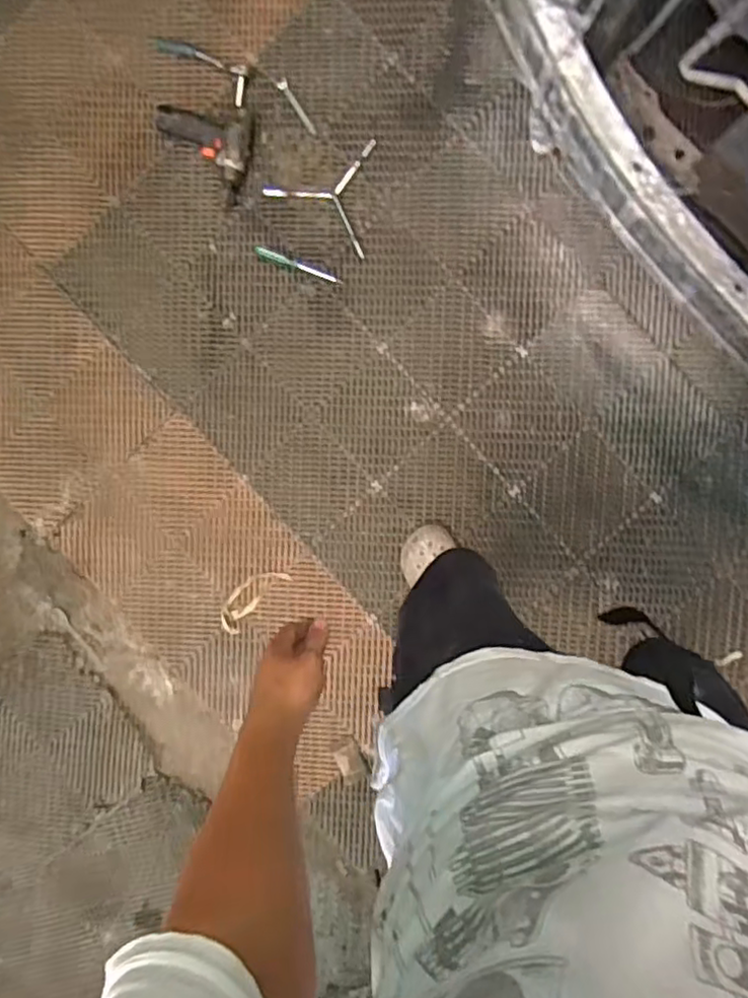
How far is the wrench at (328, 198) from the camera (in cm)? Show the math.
Opposite edges: (365, 146), (364, 259)
Physical size across the line of sight: about 23.0 cm
Size in the image = sqrt((365 - 364)^2 + (259 - 146)^2) = 113 px
Focal length: about 660 px
Distance from the camera = focal length * physical size / size in the image = 660 * 23.0 / 113 = 134.3 cm
